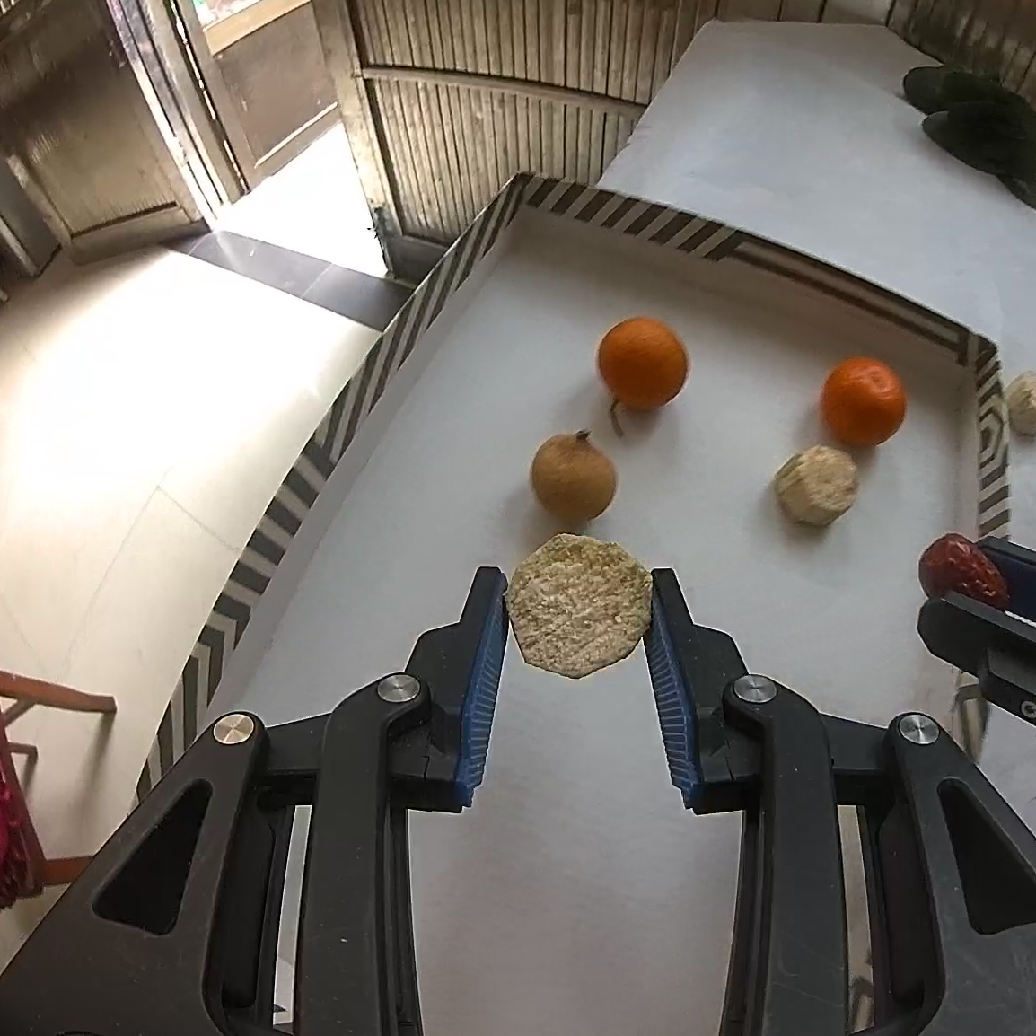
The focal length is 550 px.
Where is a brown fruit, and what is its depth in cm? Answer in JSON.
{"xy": [571, 478], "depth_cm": 16.4}
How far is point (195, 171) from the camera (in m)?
1.25
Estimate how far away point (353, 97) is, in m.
0.84
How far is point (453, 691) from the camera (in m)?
0.08
